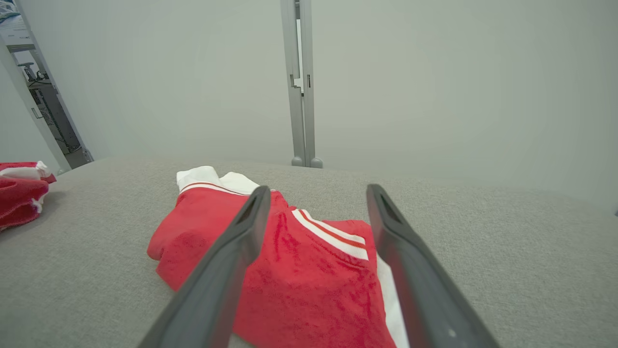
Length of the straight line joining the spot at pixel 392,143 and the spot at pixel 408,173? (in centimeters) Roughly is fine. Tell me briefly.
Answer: About 11 cm apart.
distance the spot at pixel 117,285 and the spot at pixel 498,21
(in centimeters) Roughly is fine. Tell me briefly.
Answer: About 83 cm.
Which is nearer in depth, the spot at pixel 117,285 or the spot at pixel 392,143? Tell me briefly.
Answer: Closer: the spot at pixel 117,285
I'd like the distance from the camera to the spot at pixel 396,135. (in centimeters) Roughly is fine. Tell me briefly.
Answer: That's 70 cm.
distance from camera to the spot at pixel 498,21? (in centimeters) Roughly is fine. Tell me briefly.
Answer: The spot at pixel 498,21 sits about 52 cm away.
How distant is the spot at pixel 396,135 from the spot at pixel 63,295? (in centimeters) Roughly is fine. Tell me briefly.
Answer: roughly 73 cm
